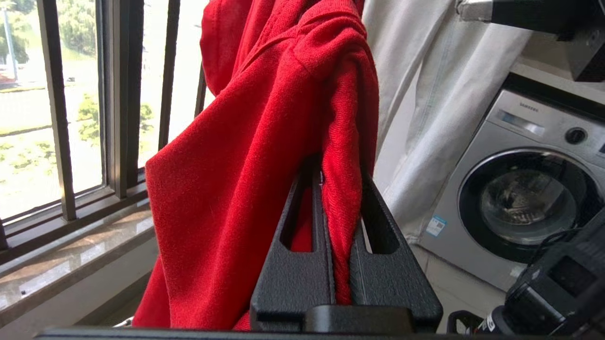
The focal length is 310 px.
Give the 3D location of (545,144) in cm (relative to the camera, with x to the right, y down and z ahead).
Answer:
(83.6, -10.4, 104.5)

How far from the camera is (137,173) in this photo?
2.905 feet

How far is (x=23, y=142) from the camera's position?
2.016 feet

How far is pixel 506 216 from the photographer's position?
3.997 ft

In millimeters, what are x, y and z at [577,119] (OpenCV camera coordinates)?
(881, -177, 973)

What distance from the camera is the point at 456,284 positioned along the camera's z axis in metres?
1.396

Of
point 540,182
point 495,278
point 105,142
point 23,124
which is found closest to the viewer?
point 23,124

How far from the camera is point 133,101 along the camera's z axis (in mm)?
760

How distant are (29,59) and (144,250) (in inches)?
21.14

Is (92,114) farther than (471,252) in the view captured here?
No

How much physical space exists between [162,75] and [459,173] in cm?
112.2

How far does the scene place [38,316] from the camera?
25.55 inches

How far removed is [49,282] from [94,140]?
343mm

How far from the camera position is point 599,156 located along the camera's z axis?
0.976 meters

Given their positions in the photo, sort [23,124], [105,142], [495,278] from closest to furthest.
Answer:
[23,124]
[105,142]
[495,278]

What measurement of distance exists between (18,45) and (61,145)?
0.189m

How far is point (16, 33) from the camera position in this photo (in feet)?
1.772

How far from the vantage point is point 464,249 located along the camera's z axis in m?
1.389

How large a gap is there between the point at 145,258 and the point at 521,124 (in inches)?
51.41

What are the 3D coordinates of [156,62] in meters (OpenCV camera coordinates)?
(-0.385, -0.297, 0.807)

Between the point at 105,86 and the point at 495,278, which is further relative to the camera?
the point at 495,278

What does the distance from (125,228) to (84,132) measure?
27.2 cm
